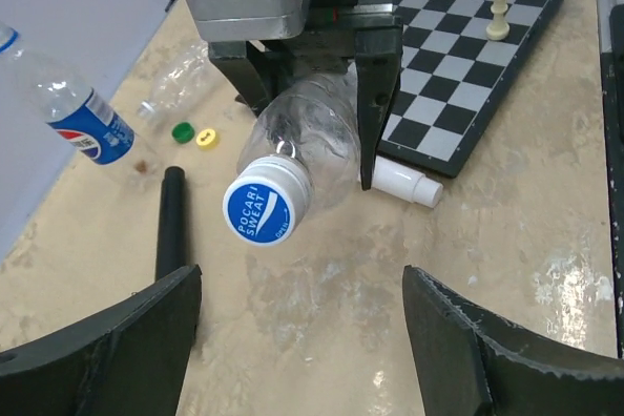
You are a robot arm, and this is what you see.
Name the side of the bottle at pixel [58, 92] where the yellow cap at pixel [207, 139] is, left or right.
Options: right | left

right

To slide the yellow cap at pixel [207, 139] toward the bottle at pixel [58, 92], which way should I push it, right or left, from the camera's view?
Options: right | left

left

